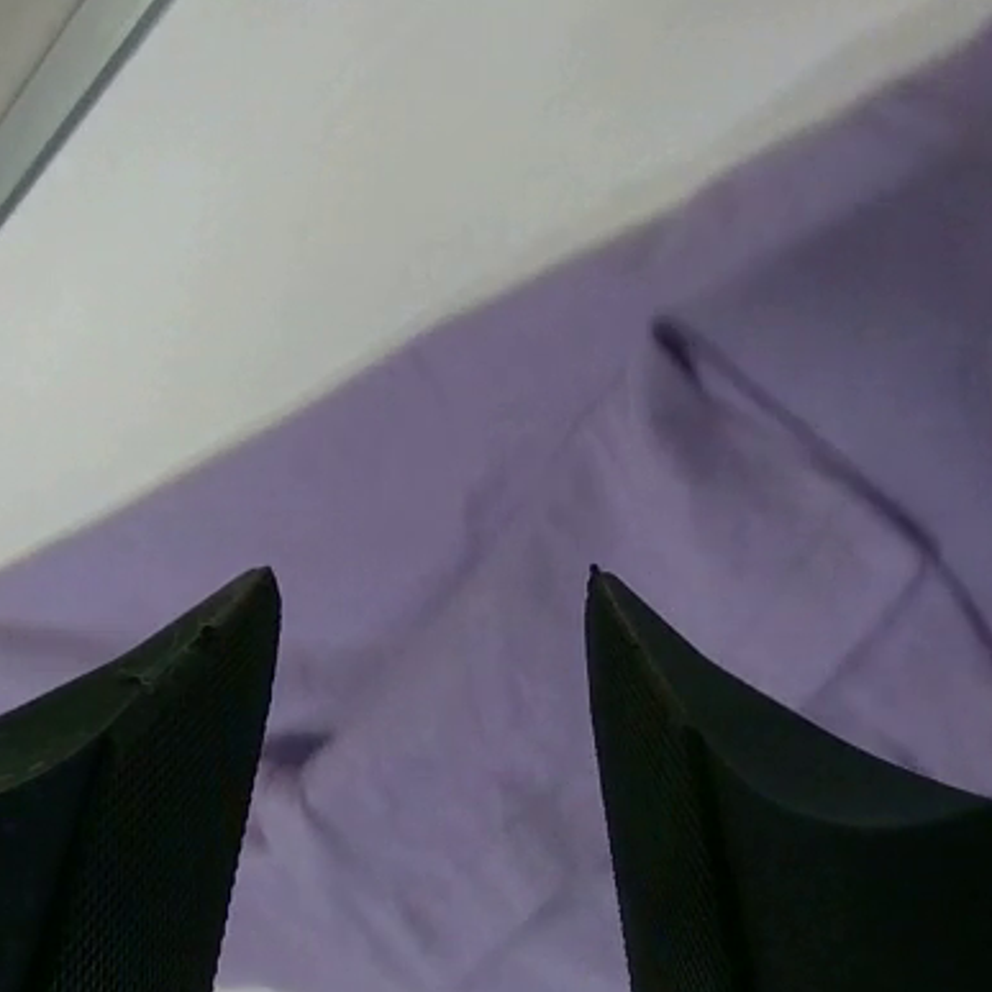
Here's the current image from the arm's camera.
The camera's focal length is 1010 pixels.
Should a stitched panorama frame go on the left or right edge to reveal more space on the side of the gripper opposite the metal strip at (114,21)?
a: left
b: right
b: right
Gripper shoves the metal strip at (114,21) sideways, camera view: which way does it go, right or left?
a: right
b: left
b: left
Pulling the lavender cloth at (772,406) to centre it in the picture: is the leading edge its right or left side?
a: left
b: right
a: left
